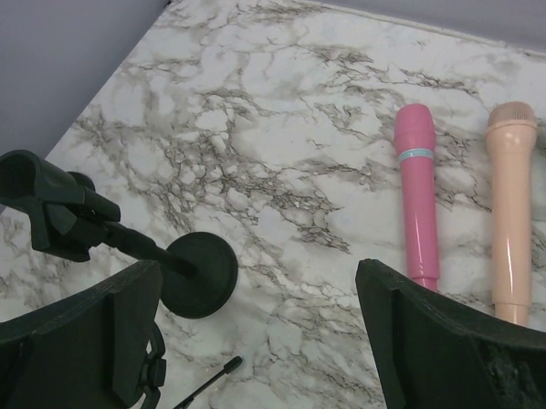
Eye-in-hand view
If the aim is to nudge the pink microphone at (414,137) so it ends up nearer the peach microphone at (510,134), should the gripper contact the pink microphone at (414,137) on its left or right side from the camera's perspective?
Left.
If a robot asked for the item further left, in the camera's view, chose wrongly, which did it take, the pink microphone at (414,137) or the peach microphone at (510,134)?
The peach microphone.
